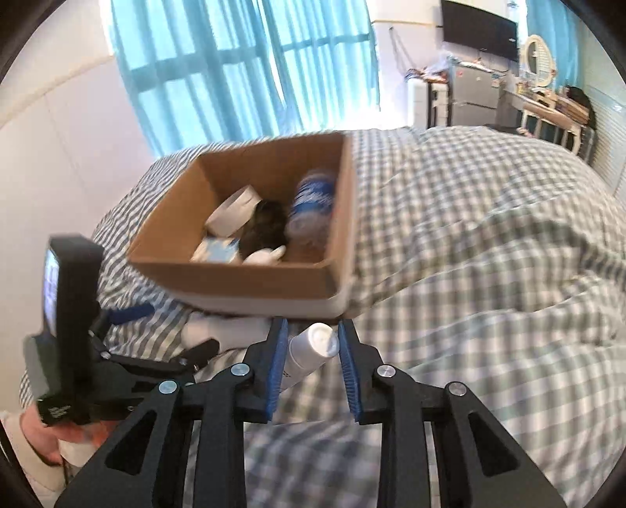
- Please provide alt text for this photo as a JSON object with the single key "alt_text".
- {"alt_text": "A black gripper reaches over a checked bed cover towards a white cylindrical item beside a box of assorted objects, with blue curtains behind."}
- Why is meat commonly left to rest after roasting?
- Resting allows the juices to settle within the meat, so that less liquid is lost when it is carved.
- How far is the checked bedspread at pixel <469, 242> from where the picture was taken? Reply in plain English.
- The distance from the camera to the checked bedspread at pixel <469, 242> is 0.191 meters.
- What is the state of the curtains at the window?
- The curtains are drawn across the window, with daylight showing through them.
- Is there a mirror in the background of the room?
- Yes, there is.
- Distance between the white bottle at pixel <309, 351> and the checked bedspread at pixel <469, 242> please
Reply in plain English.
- In the real scene, the white bottle at pixel <309, 351> and the checked bedspread at pixel <469, 242> are separated by 0.183 meters, point to point.
